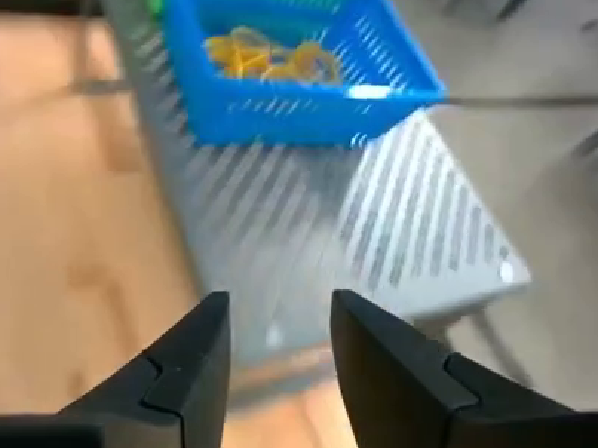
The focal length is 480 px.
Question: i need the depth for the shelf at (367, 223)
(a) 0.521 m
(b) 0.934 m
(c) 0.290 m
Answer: c

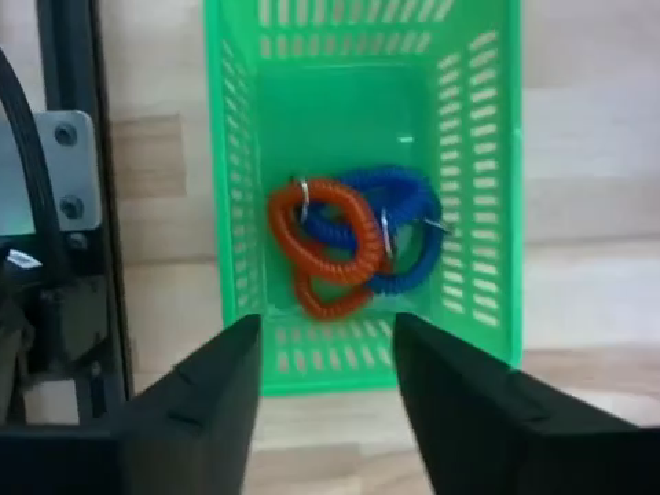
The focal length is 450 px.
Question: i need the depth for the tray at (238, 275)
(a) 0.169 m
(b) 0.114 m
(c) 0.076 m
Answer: a

